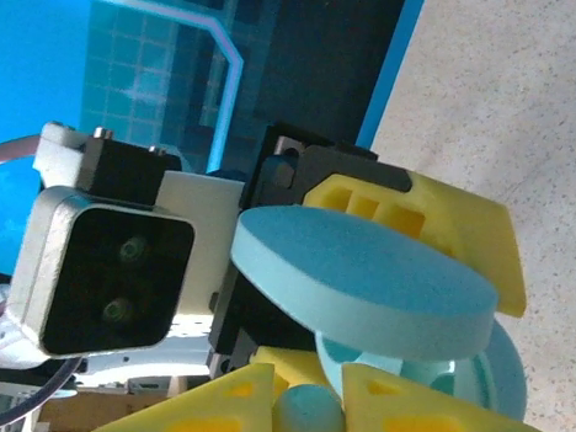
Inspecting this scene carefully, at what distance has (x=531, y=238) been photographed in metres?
0.398

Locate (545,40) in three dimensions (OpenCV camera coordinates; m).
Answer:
(0.227, -0.155, 0.411)

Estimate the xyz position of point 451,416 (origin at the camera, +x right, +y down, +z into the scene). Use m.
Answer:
(0.024, 0.029, 0.069)

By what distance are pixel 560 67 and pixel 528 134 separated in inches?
2.39

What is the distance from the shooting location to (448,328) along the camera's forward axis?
72 millimetres

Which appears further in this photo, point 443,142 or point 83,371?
point 443,142

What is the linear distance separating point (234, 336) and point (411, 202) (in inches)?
3.16

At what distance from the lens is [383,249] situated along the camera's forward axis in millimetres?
93

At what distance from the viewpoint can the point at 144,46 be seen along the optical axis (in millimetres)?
654

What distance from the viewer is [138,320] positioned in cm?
14.3

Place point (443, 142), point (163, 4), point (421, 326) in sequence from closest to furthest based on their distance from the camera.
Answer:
point (421, 326) < point (443, 142) < point (163, 4)

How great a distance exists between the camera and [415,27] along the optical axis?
0.633m

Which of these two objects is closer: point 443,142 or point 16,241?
point 443,142

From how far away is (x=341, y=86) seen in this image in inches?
29.01

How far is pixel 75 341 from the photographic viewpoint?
129 millimetres

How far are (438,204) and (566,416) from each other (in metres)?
0.321

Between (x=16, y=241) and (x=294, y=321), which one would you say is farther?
(x=16, y=241)

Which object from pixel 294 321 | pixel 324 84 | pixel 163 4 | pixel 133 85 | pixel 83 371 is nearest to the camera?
pixel 294 321

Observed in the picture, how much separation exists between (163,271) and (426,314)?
0.305 ft

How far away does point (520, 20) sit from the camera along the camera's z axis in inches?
17.50

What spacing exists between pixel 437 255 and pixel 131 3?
0.645 m

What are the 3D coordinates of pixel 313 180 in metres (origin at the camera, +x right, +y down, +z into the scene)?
(0.008, -0.010, 0.142)

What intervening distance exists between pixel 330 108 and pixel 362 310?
0.704 metres
